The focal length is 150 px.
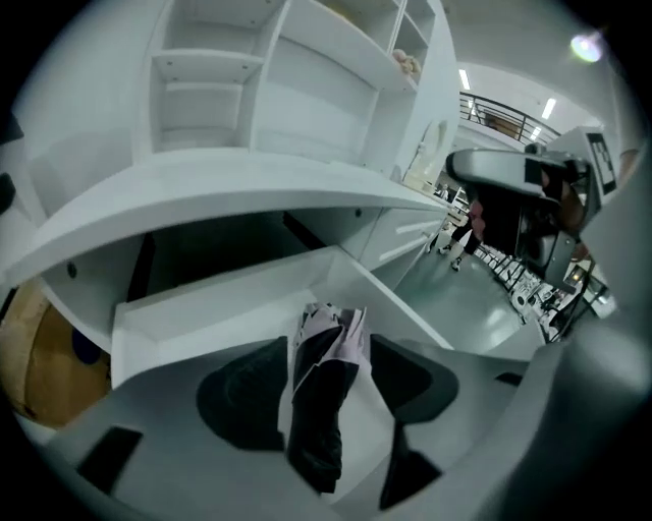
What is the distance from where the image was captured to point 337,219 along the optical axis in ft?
1.003

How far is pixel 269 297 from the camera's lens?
0.790 ft

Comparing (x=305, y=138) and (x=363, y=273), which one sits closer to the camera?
(x=363, y=273)

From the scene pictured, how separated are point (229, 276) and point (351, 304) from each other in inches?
8.29

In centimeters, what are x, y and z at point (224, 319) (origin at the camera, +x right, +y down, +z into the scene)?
(-15.4, 8.8, 19.9)

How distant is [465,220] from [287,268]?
1.872m

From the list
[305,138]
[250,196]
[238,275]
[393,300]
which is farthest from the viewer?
[305,138]

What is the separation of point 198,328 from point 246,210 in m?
0.202

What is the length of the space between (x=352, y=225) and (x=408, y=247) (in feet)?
0.835

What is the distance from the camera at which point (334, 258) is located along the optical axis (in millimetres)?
298

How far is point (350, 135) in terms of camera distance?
2.256 ft

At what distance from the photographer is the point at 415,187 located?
4.089 ft

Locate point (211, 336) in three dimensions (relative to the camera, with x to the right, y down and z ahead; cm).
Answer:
(-16.5, 10.8, 17.7)

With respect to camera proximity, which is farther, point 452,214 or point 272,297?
point 452,214

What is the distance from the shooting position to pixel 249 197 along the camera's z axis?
0.089 meters

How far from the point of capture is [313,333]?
0.133 meters

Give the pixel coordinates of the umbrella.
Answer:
(324, 398)

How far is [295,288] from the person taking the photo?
27.4 centimetres
